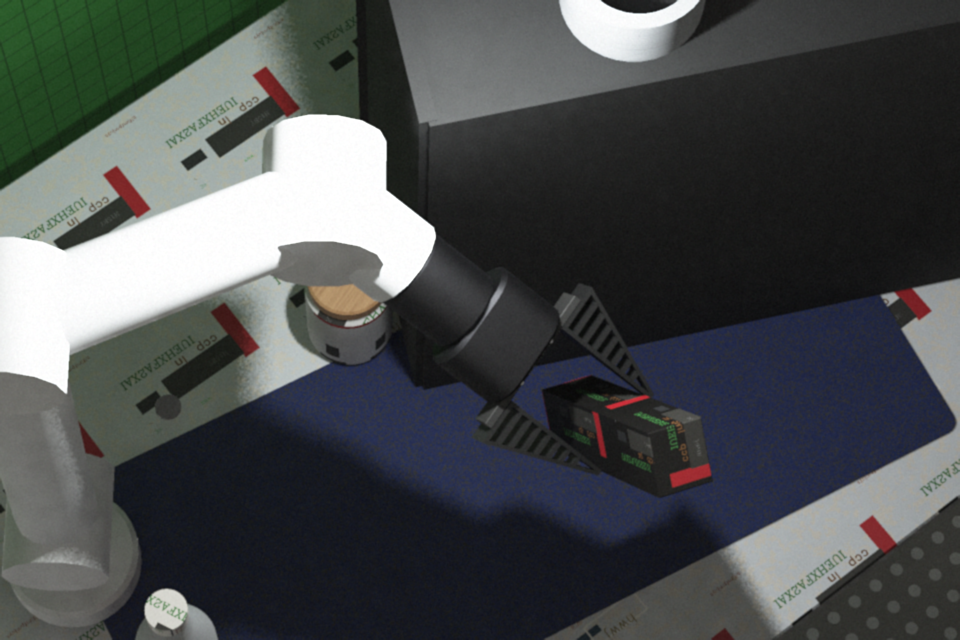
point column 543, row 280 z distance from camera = 2.08 m
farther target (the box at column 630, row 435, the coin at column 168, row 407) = the coin
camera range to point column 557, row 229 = 1.99 m
